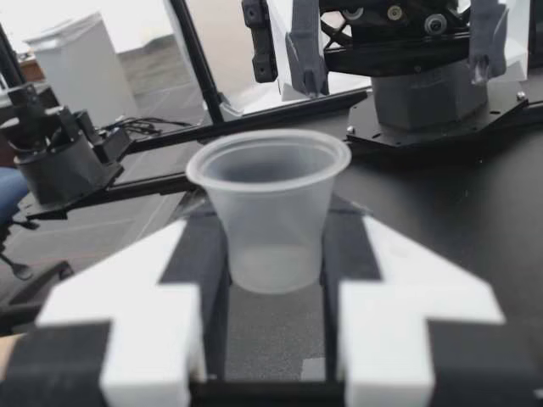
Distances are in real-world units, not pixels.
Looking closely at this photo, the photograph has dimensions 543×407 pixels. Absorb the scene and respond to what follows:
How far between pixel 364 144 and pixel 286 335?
0.942ft

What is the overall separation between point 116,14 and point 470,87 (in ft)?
13.408

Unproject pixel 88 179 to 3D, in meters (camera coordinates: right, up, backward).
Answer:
(-0.256, 0.045, -0.768)

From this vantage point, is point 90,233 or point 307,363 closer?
point 307,363

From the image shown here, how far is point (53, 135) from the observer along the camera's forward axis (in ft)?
2.397

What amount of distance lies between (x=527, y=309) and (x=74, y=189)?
603 millimetres

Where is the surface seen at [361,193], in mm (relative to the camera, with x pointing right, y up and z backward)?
(96, 18, -567)

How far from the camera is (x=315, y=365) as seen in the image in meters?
0.370

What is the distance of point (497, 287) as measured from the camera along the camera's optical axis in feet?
1.276

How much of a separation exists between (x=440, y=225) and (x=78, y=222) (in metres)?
2.502

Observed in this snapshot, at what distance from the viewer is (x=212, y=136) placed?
0.874 metres

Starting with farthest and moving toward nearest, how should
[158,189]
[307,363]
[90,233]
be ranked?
[90,233] > [158,189] > [307,363]

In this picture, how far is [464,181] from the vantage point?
52.5cm

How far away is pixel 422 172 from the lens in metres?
0.564

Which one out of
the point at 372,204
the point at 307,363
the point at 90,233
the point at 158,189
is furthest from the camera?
the point at 90,233

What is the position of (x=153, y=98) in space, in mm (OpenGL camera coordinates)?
(-903, 886, -4250)

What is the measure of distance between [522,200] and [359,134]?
0.208m

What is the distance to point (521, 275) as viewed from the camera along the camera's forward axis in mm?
392

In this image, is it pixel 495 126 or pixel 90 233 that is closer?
pixel 495 126

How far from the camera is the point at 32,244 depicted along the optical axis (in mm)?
2638

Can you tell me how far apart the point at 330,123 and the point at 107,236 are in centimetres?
191.7

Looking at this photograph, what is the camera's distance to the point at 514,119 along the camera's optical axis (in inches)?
22.46

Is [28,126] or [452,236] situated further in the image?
[28,126]
